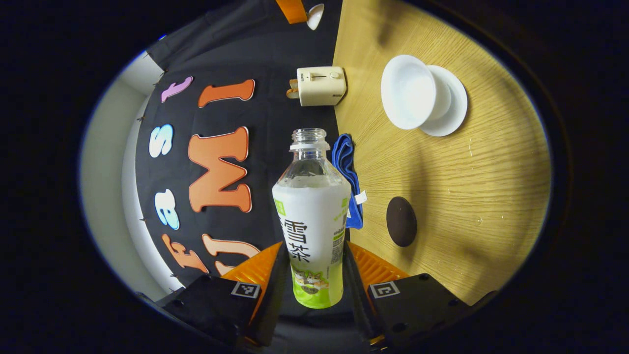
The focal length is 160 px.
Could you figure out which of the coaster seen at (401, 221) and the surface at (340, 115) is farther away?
surface at (340, 115)
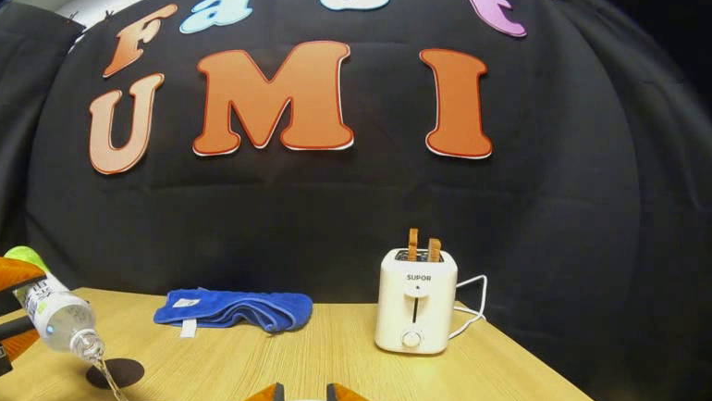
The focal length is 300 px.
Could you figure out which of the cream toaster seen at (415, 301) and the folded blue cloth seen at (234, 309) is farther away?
folded blue cloth
